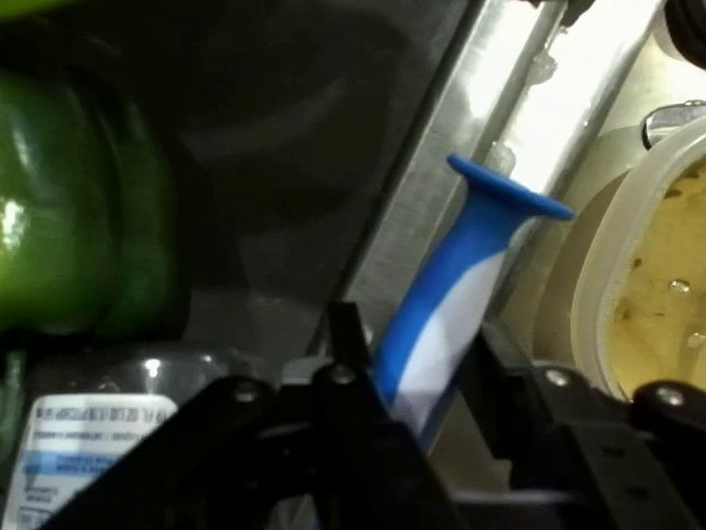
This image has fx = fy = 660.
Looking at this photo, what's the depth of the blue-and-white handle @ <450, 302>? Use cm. 15.2
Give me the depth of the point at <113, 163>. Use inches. 6.6
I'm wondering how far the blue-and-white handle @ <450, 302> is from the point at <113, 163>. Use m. 0.093
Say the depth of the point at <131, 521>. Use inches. 3.4
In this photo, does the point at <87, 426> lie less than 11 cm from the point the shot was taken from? Nope.
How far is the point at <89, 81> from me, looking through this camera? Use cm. 17.5
